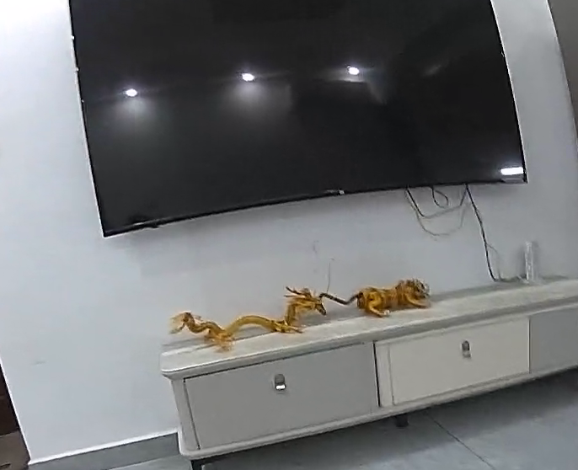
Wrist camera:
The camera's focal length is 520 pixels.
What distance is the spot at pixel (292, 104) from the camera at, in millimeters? 1734 millimeters
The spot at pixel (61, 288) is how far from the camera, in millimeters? 1651 millimeters
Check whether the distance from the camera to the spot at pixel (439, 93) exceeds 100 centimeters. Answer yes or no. yes
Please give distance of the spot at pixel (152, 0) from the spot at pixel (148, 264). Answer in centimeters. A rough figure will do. 93 centimeters
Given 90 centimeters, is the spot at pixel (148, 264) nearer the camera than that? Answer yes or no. no
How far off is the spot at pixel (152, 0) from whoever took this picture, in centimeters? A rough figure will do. 163 centimeters
